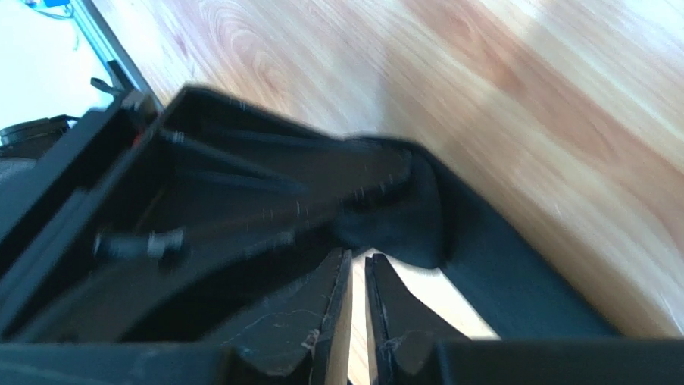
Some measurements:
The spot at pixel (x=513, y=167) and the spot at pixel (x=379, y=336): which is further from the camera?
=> spot at pixel (x=513, y=167)
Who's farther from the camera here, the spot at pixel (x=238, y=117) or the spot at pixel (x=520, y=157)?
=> spot at pixel (x=238, y=117)
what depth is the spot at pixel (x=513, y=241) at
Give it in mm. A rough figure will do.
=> 143
